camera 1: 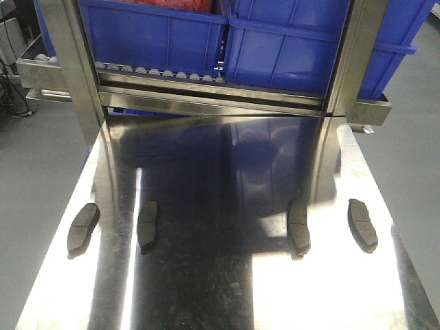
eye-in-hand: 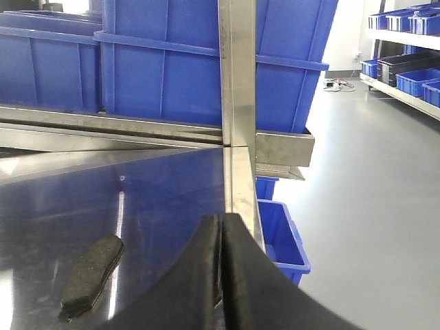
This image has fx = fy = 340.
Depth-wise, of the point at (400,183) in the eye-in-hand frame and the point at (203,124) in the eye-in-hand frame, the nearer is the point at (203,124) in the eye-in-hand frame.
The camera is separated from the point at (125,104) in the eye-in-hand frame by 73.9 centimeters.
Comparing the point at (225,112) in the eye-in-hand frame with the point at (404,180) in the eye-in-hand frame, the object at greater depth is the point at (404,180) in the eye-in-hand frame.
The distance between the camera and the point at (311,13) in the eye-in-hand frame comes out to 66.4 centimeters.
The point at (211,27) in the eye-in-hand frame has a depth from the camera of 67.6 centimeters.
